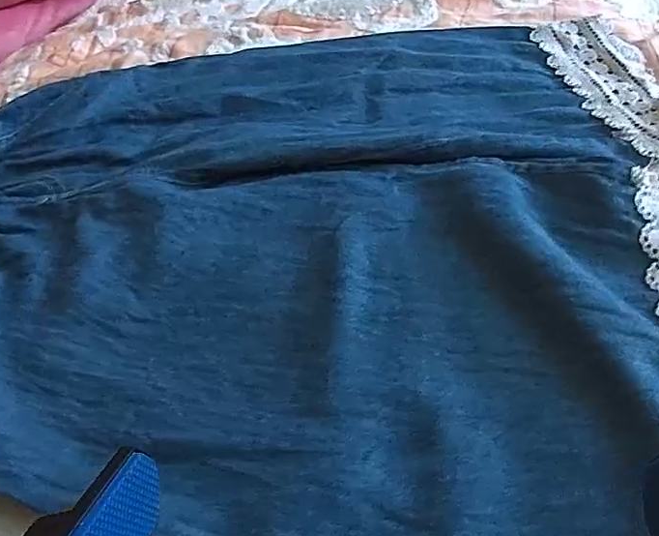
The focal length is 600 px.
Estimate how far from the lens the point at (x=319, y=11) is. 19.6 inches.
Report the depth value at the point at (x=159, y=440). 8.4 inches.
Quick one: depth of the point at (x=251, y=324)? 9.6 inches.
Can you tell how far the point at (x=70, y=184) is from the camera? 13.3 inches.
Does the point at (x=92, y=173) appear closer to the camera than the point at (x=288, y=355) in this picture? No.
What's the depth to the point at (x=109, y=415)? 8.9 inches.
What distance is there between the point at (x=288, y=355) and the point at (x=92, y=173)? 7.8 inches.
